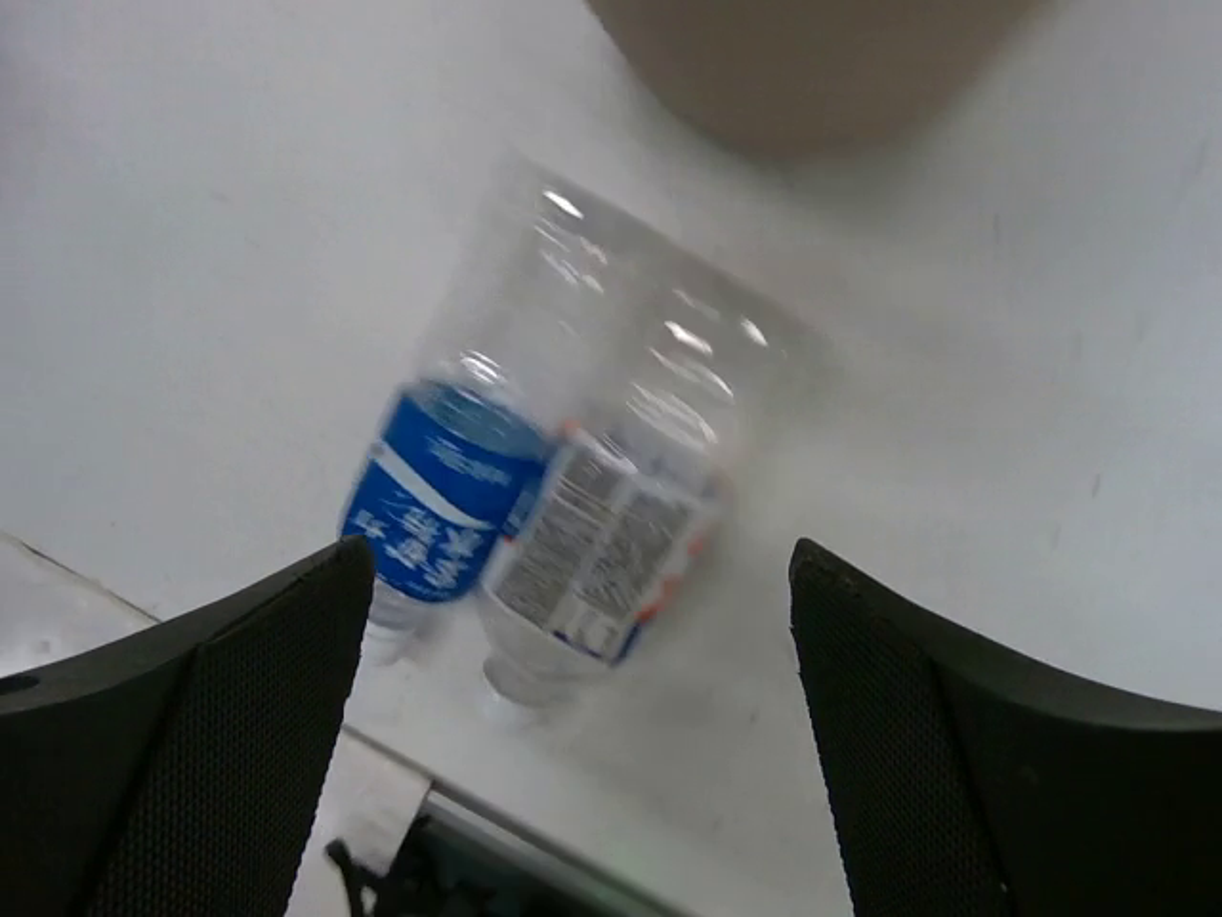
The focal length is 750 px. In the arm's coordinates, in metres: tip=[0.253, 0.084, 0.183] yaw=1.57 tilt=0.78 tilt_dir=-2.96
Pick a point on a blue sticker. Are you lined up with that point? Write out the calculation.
Blue sticker: pixel (434, 497)
Going straight down, the gripper lands at: (649, 481)
Error right in the image ≈ -0.077 m
Error up in the image ≈ -0.009 m
Image right, in the arm's axes = (cos(yaw), sin(yaw)) = (cos(1.57), sin(1.57)) = (0.001, 1.000)
Image up, in the arm's axes = (-sin(yaw), cos(yaw)) = (-1.000, 0.001)
Move = error right · image right + error up · image up = -0.077 · (0.001, 1.000) + (-0.009) · (-1.000, 0.001) = (0.009, -0.077) m
Target = tip + move = (0.253, 0.084) + (0.009, -0.077) = (0.262, 0.007) m
Length of the move = √(0.009² + (-0.077)²) = 0.078 m
Lined up (within 0.02 m)? 0.078 ≥ 0.02, so no
